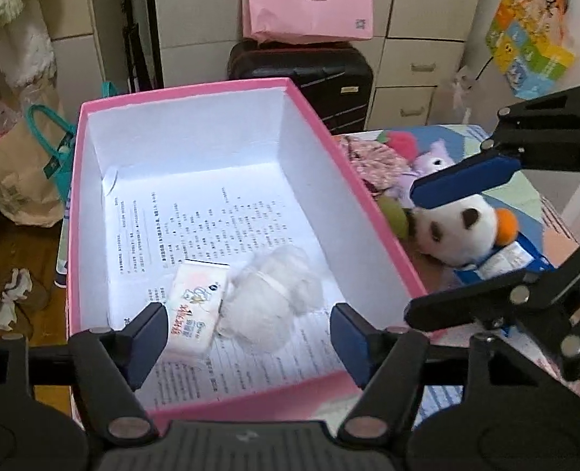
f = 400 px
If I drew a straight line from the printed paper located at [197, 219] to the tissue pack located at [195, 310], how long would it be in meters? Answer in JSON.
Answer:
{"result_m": 0.12}
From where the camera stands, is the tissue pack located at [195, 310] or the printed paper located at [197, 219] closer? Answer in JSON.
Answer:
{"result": "tissue pack"}
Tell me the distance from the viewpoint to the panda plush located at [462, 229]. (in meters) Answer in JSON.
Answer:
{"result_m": 0.35}
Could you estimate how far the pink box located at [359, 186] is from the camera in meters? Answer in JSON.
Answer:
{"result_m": 0.29}
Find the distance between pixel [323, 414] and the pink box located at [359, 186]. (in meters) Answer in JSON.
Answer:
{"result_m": 0.17}
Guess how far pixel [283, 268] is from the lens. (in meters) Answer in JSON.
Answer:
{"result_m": 0.30}
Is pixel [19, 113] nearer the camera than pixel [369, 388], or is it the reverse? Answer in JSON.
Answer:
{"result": "pixel [369, 388]"}
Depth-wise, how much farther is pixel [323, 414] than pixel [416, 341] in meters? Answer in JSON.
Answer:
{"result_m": 0.18}
